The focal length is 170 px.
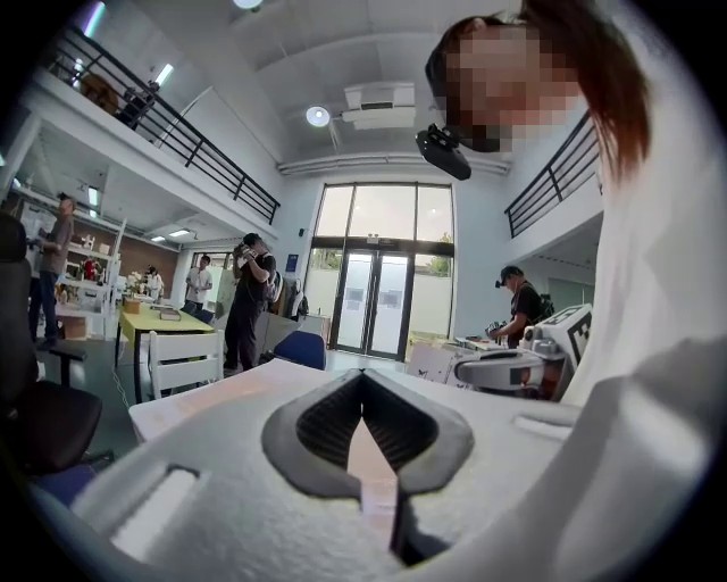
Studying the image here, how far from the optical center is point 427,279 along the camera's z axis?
149.96 inches

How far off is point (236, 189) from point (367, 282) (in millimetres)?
3762

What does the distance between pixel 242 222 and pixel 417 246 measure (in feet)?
13.138

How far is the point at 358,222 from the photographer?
429.9cm

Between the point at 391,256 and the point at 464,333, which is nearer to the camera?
the point at 464,333

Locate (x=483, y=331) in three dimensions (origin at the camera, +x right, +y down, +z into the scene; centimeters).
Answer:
(252.7, 93.6, 313.5)

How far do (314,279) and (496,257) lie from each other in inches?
174.03

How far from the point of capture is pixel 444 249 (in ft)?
12.240

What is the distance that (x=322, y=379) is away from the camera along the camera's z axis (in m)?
0.710

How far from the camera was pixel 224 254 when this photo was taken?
509.5 cm

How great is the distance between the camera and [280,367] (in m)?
0.739

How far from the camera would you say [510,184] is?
317.7cm

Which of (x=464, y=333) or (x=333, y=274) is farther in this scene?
(x=333, y=274)

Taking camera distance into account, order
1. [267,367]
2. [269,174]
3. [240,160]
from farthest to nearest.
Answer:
[269,174] → [240,160] → [267,367]

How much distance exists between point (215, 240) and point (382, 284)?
581.5 centimetres

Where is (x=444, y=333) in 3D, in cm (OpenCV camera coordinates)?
(181.3, 104.0, 354.8)

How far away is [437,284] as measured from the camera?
147.50 inches

